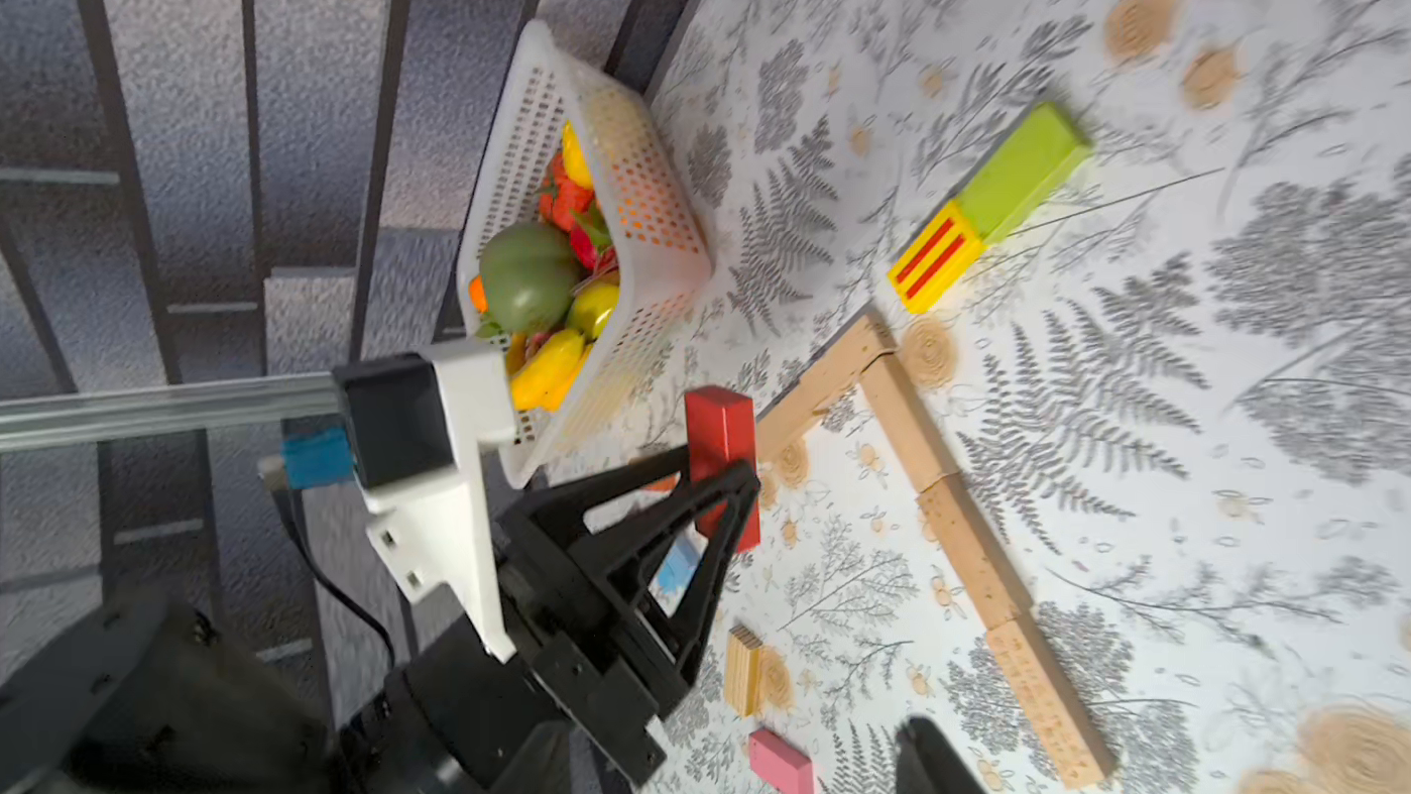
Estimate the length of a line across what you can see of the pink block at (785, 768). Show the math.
True span ≈ 6.1 cm
Edge pixels: (750, 741), (815, 791)
Apparent span = sqrt((815 - 750)^2 + (791 - 741)^2) = 82 px
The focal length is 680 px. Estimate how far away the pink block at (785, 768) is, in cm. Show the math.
Depth = focal length * true span / apparent span = 680 * 6.1 / 82 = 50.6 cm
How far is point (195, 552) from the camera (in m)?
0.73
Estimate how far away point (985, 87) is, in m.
0.34
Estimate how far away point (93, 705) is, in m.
0.16
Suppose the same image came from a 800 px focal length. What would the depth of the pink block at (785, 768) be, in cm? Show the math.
Depth = focal length * true span / apparent span = 800 * 6.1 / 82 = 59.5 cm
